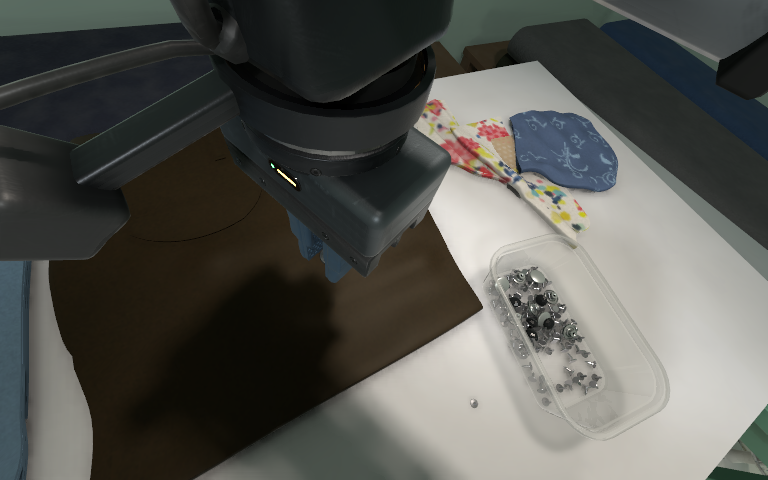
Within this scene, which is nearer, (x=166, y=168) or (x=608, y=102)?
(x=166, y=168)

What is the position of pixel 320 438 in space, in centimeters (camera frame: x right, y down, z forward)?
(-5.4, 17.0, 24.9)

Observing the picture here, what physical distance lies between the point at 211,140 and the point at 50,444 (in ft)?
1.03

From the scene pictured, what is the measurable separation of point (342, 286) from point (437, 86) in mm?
400

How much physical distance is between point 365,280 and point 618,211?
0.40 m

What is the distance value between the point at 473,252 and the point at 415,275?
89mm

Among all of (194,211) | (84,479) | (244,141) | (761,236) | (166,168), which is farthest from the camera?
(761,236)

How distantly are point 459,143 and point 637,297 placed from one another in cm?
31.0

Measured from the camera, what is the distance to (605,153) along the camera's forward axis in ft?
1.59

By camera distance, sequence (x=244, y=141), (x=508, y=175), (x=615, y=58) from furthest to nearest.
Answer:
(x=615, y=58) → (x=508, y=175) → (x=244, y=141)

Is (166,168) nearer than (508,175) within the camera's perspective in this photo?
Yes

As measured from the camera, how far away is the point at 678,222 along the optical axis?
446mm

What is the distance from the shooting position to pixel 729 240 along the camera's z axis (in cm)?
46.6

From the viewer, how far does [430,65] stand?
0.306 ft

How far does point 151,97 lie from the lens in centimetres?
41.6

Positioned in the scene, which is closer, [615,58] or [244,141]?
[244,141]

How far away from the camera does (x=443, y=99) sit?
0.49 metres

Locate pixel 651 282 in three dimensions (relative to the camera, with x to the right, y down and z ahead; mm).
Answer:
(353, 56, 384)

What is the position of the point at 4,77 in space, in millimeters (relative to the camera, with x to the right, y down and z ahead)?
(-509, -218, 391)

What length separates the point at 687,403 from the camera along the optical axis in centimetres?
31.6

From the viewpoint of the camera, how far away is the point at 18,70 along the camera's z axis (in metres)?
0.40

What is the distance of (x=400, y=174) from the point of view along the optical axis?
107 mm

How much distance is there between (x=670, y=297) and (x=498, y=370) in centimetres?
27.2
